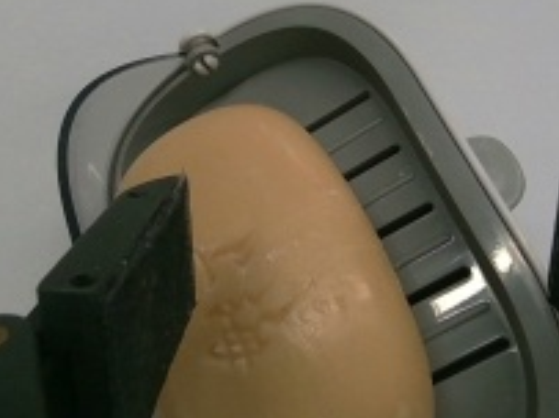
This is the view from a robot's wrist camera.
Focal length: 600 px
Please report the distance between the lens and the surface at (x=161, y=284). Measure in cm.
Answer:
8.3 cm
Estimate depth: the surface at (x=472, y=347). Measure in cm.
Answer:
12.3 cm
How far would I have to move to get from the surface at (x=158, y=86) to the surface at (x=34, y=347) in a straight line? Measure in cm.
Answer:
9.8 cm
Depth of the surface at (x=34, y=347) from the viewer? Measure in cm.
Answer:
6.6 cm
